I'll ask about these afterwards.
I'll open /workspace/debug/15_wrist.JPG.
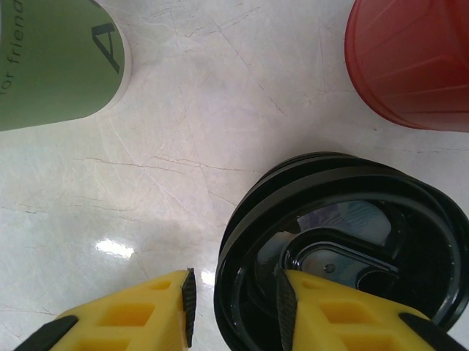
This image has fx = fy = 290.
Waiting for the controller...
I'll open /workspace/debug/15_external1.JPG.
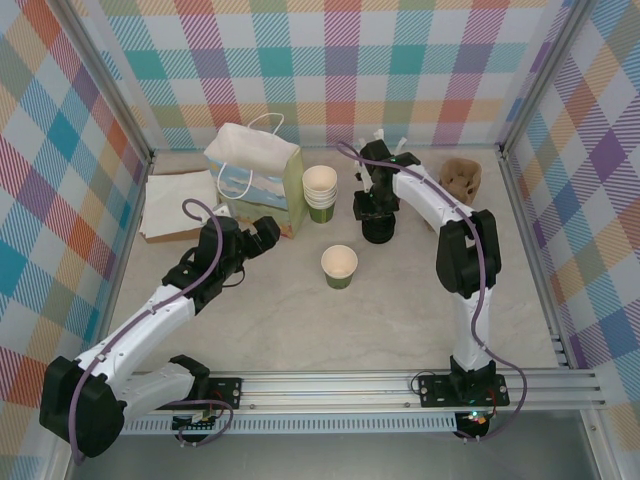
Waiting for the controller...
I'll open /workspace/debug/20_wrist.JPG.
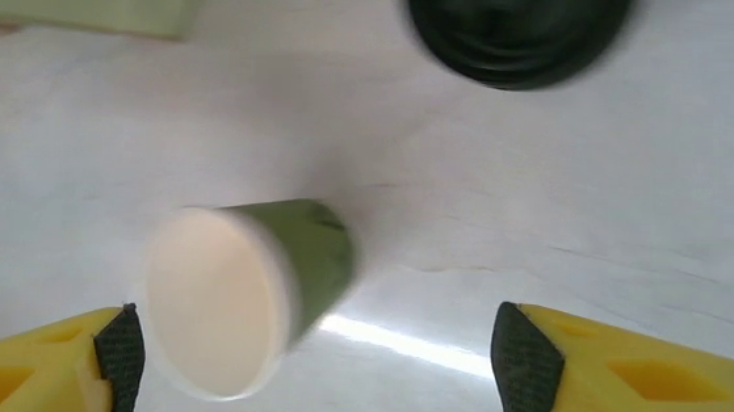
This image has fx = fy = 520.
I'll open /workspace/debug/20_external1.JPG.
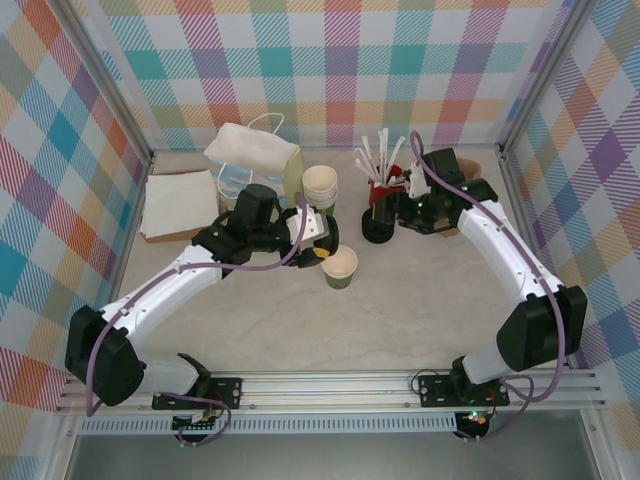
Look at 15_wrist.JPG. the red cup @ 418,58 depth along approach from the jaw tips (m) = 0.025
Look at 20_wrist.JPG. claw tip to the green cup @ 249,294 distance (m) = 0.128
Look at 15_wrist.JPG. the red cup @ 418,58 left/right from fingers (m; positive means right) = +0.055
